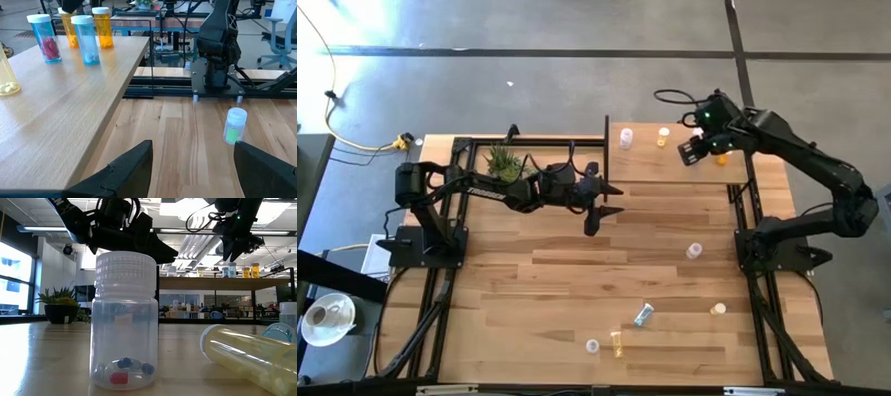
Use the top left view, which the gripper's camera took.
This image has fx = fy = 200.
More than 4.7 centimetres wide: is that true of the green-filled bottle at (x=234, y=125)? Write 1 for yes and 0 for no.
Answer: 0
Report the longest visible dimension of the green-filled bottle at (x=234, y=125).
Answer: I'd put the green-filled bottle at (x=234, y=125) at 6.8 centimetres.
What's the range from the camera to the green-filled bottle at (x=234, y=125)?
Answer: Its depth is about 34.1 centimetres.
